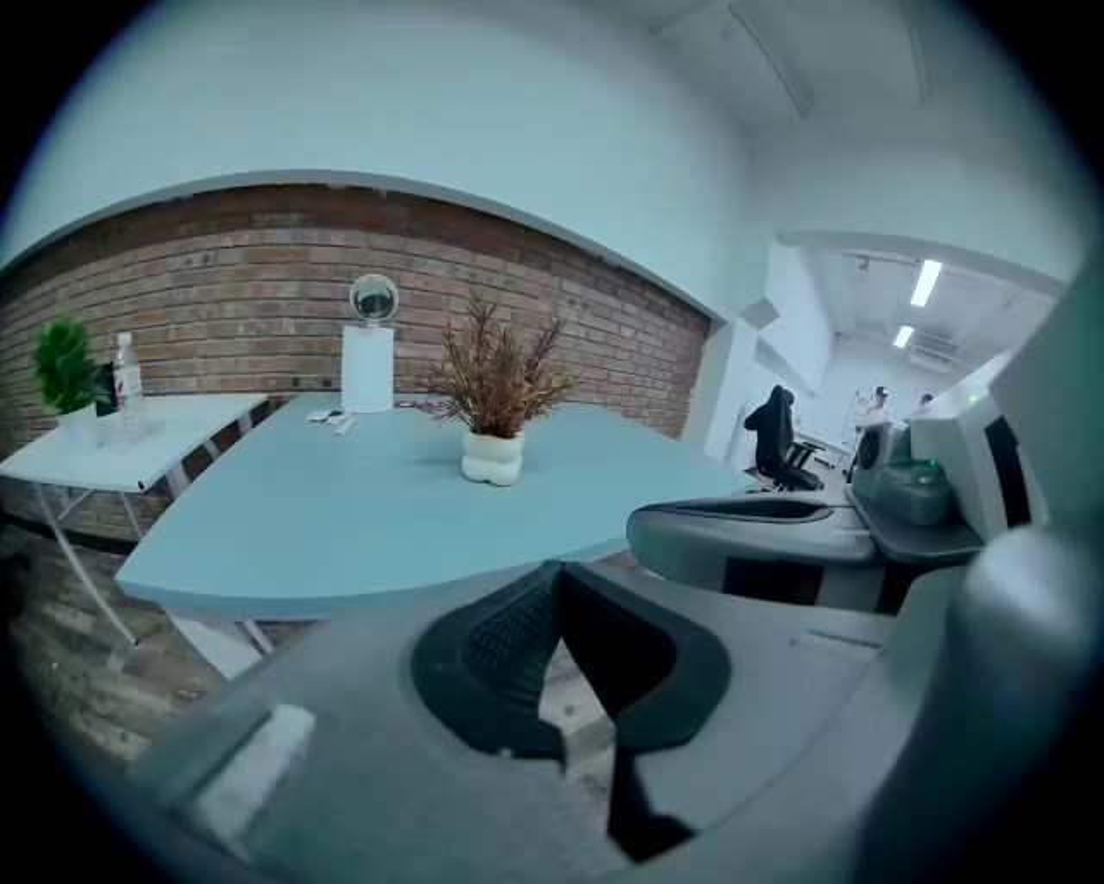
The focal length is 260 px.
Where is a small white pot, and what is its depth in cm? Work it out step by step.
Location: (492, 458)
Opposite edges: (463, 459), (521, 459)
Apparent size = 521 - 463 = 58 px
True size ≈ 8.8 cm
Depth = focal length × true size / apparent size = 260 × 8.8 / 58 = 39.4 cm
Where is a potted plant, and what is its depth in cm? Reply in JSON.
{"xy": [495, 382], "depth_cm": 30.7}
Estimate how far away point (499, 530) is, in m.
0.29
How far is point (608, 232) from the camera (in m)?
0.82
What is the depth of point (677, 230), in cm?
97.5
